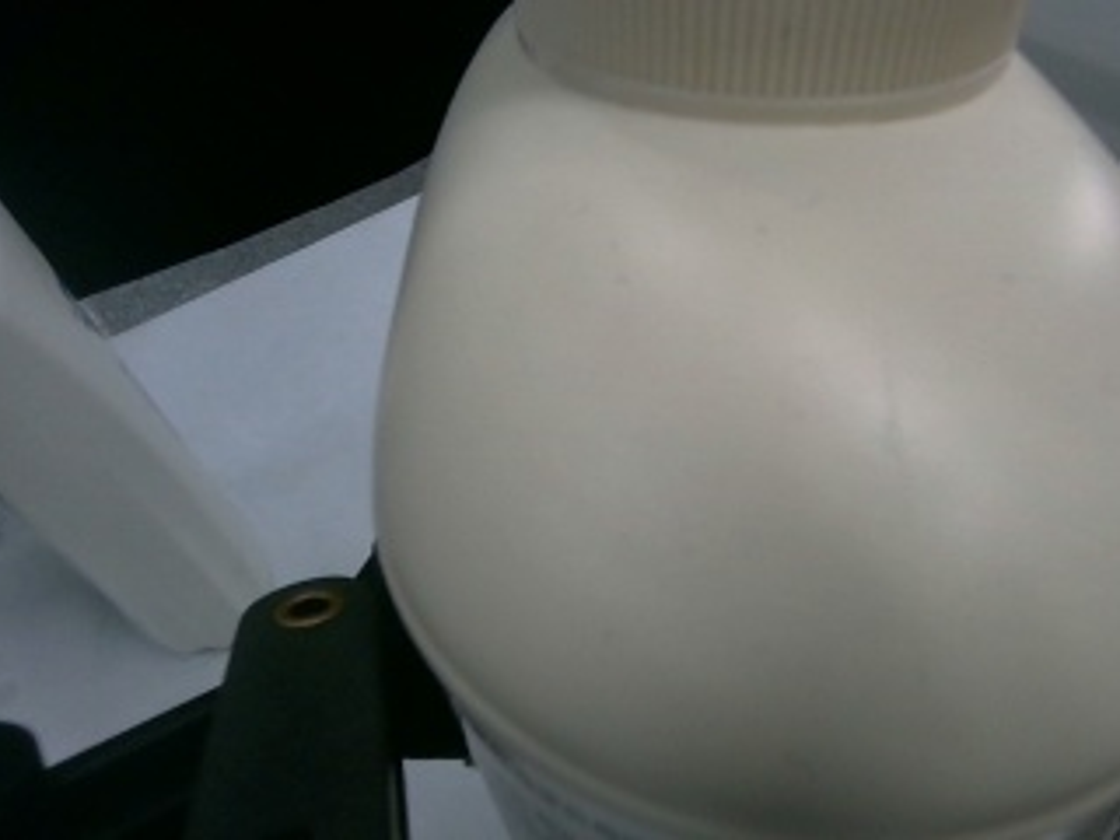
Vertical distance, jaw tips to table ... 224mm
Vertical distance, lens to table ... 315mm
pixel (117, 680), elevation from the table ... 0mm
